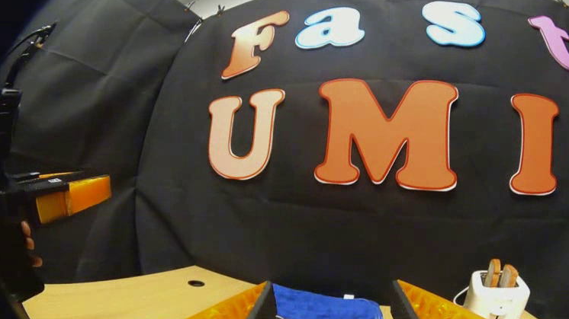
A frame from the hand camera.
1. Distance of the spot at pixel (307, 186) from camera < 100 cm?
yep
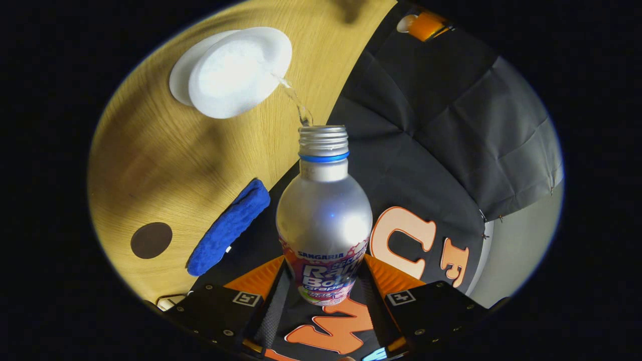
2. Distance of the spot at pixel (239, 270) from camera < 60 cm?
yep
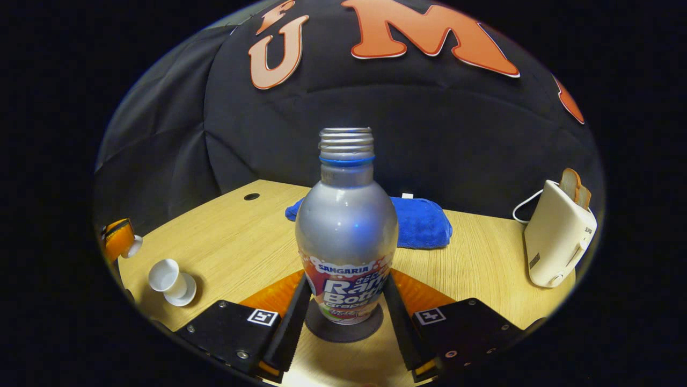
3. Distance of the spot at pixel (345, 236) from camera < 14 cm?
yep
